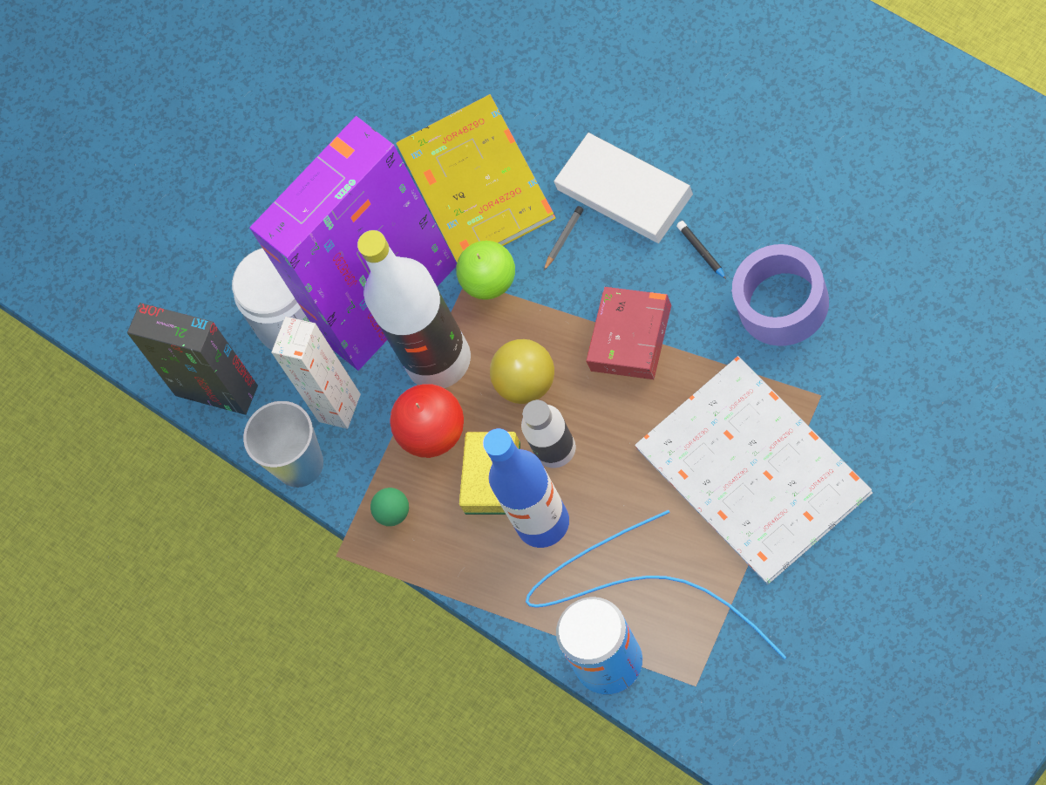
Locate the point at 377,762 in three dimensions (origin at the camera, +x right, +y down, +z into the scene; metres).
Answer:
(-0.186, 0.473, 4.288)

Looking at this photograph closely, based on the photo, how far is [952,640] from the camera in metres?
3.530

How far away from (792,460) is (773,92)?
1.513 feet

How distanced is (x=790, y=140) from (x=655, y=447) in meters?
0.401

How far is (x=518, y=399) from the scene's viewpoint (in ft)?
12.146

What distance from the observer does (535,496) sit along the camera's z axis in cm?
355.3

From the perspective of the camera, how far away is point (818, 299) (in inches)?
144.35

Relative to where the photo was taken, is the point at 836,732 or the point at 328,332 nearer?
the point at 836,732

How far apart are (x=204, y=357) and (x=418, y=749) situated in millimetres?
819

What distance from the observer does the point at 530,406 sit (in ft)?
11.901

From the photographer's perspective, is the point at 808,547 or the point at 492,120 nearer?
the point at 808,547

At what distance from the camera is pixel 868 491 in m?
3.605

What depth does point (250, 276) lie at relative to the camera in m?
3.758

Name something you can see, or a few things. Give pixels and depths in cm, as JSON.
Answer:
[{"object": "box", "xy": [623, 187], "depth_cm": 380.0}]

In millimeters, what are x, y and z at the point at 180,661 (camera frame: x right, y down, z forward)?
(-449, 353, 4403)

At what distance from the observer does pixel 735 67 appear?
151.92 inches

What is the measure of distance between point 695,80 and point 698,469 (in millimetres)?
489
